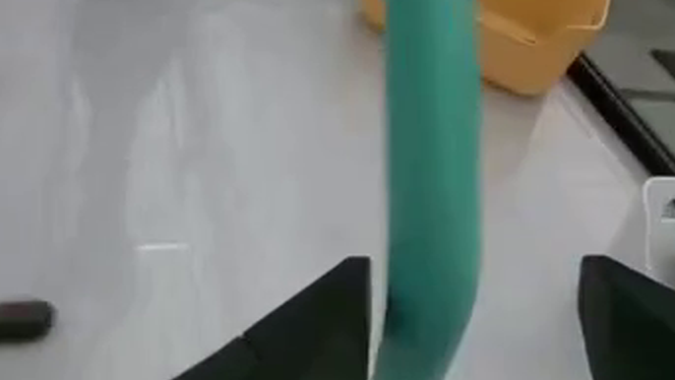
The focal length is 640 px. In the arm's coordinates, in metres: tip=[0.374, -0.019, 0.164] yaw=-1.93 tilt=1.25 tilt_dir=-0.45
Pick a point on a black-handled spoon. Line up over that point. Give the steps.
Black-handled spoon: pixel (4, 323)
Going straight down, the gripper lands: below the picture
Offset right in the picture ≈ -0.132 m
Offset up in the picture ≈ 0.081 m
Picture right, in the arm's axes = (cos(yaw), sin(yaw)) = (cos(-1.93), sin(-1.93)) = (-0.352, -0.936)
Picture up, in the arm's axes = (-sin(yaw), cos(yaw)) = (0.936, -0.352)
Move = offset right × picture right + offset up × picture up = -0.132 × (-0.352, -0.936) + 0.081 × (0.936, -0.352) = (0.122, 0.095) m
Goal = tip + move = (0.374, -0.019) + (0.122, 0.095) = (0.496, 0.076) m
Distance to move = √(0.122² + 0.095²) = 0.155 m
Lined up before moving (within 0.02 m)? 0.155 ≥ 0.02, so no
